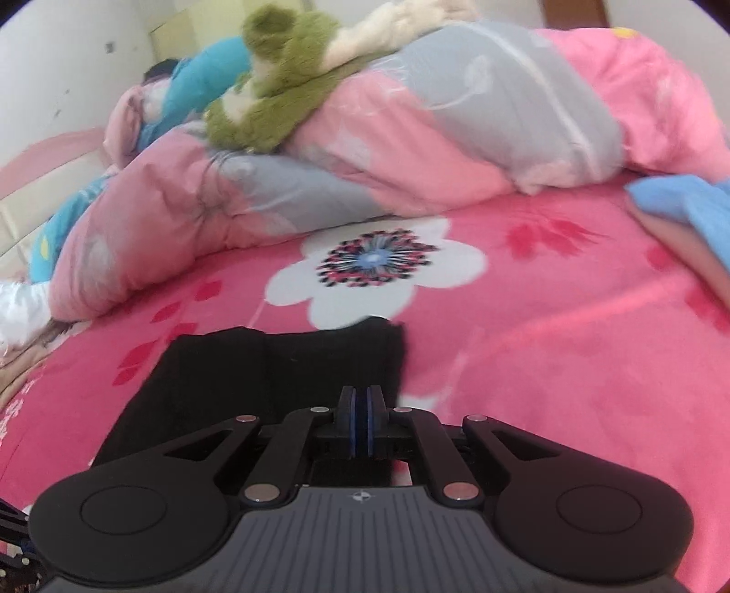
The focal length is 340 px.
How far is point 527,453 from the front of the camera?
0.07 meters

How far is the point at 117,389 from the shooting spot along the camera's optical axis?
0.30 metres

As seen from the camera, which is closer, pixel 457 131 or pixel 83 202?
pixel 457 131

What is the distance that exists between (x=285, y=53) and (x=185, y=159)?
20.0 centimetres

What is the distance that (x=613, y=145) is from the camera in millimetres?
339

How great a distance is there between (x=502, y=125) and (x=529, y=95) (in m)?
0.06

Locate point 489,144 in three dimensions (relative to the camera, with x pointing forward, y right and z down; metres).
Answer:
(0.359, 0.154, -0.205)

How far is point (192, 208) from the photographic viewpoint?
420mm

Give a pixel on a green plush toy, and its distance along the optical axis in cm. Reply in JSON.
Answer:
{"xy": [283, 91], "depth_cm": 35.2}

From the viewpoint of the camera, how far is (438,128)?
0.35 metres

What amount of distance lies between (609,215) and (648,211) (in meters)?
0.06

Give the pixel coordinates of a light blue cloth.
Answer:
[684, 205]

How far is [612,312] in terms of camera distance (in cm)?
21.9

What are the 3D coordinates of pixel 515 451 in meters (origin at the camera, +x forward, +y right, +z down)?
(0.072, 0.037, 0.033)

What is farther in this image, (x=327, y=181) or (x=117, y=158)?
(x=117, y=158)

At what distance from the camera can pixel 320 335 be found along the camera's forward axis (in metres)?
0.27

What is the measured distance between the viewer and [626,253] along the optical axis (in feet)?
0.91

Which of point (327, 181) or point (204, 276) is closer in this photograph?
point (327, 181)

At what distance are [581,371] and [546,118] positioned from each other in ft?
1.08
